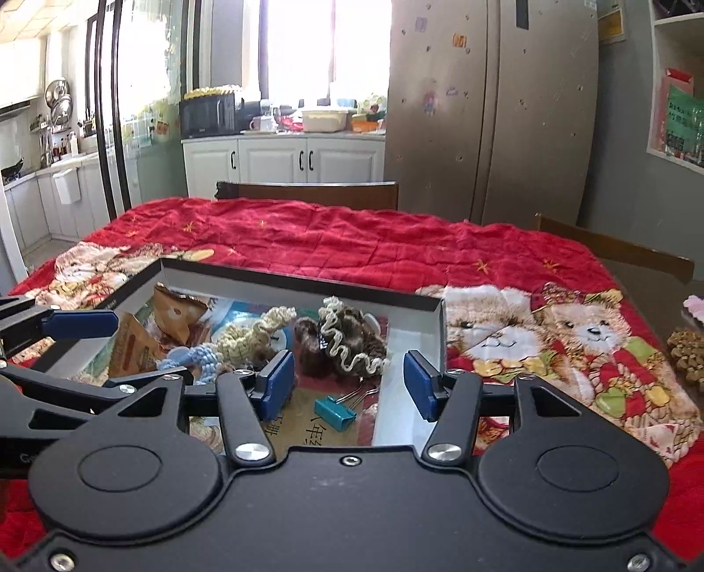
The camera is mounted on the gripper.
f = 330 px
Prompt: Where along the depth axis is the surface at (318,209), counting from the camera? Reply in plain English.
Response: I'd estimate 56.3 centimeters.

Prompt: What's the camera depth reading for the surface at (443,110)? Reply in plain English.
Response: The camera is 115.7 centimeters from the surface at (443,110).

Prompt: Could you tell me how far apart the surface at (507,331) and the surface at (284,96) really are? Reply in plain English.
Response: 226.3 centimeters or so.

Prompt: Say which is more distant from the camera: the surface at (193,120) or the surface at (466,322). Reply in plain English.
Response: The farther one is the surface at (193,120).

